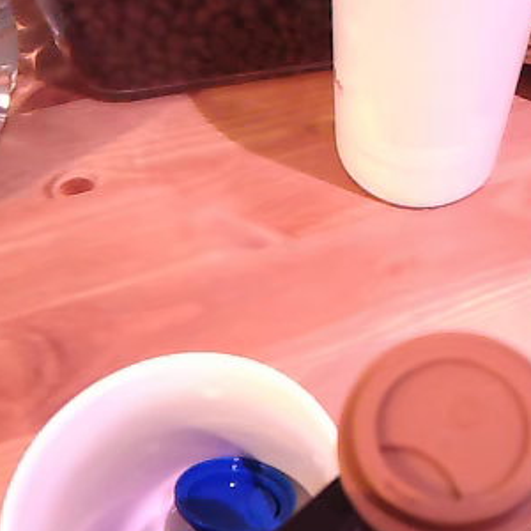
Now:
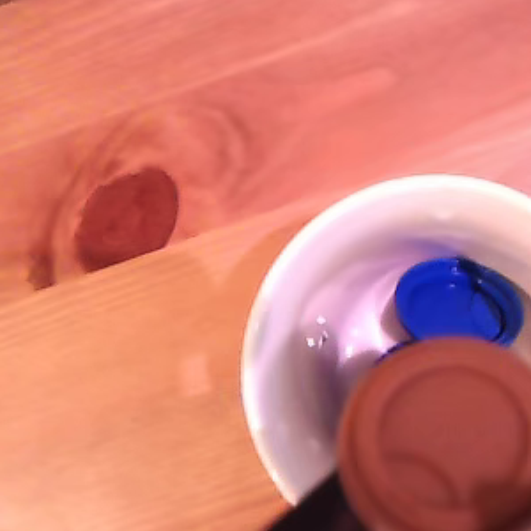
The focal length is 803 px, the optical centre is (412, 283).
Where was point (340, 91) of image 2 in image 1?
[153, 320]
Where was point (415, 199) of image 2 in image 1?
[183, 374]
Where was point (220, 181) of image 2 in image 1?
[30, 394]
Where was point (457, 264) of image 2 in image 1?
[239, 462]
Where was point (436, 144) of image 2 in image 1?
hidden
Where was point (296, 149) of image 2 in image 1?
[107, 368]
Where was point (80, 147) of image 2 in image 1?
out of view
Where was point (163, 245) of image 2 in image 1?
out of view
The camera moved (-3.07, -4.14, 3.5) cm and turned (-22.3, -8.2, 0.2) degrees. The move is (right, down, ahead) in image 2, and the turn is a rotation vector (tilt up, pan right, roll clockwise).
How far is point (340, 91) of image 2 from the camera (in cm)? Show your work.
In image 1: (153, 320)
Lens distortion: small
Without the rotation = (153, 320) rotated by (22.3, 8.2, -0.2) degrees = (265, 1)
Disparity in y = 1 - 91 = -90 px
Pixels from centre = 1 - 283 = -282 px
Depth = (focal length * move down - pixels from centre * move ahead) / disparity = (803 * (-4.14) - (-282) * 3.5) / (-90) = (-3324.42 - (-987)) / (-90) = -2337.42 / (-90) = 26.0 cm
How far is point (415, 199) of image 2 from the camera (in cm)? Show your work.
In image 1: (183, 374)
Lens distortion: small
Without the rotation = (183, 374) rotated by (22.3, 8.2, -0.2) degrees = (299, 57)
Disparity in y = 57 - 199 = -142 px
Pixels from centre = 57 - 283 = -226 px
Depth = (focal length * move down - pixels from centre * move ahead) / disparity = (803 * (-4.14) - (-226) * 3.5) / (-142) = (-3324.42 - (-791)) / (-142) = -2533.42 / (-142) = 17.8 cm
